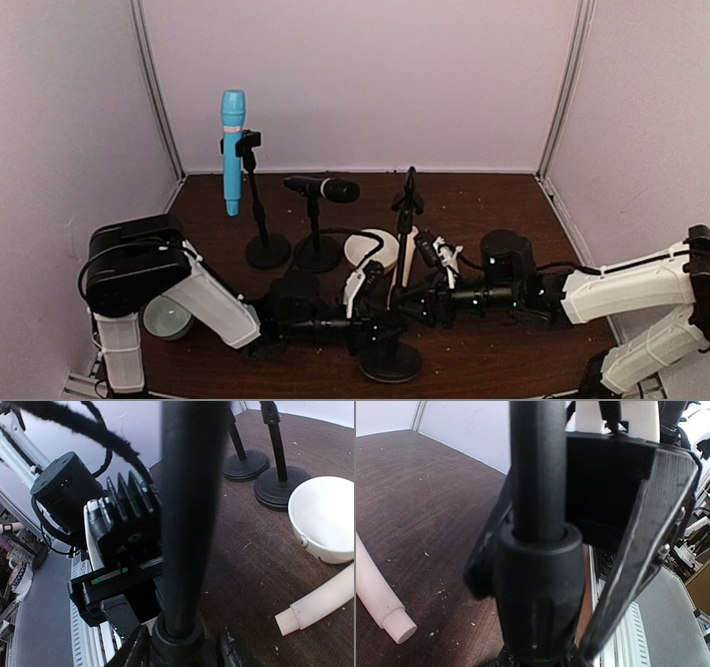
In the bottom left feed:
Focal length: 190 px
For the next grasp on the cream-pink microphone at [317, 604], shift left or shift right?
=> Right
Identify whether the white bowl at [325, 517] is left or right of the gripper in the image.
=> Right
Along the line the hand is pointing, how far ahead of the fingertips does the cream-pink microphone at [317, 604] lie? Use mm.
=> About 41mm
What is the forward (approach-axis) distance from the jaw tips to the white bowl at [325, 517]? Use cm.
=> About 13.0cm
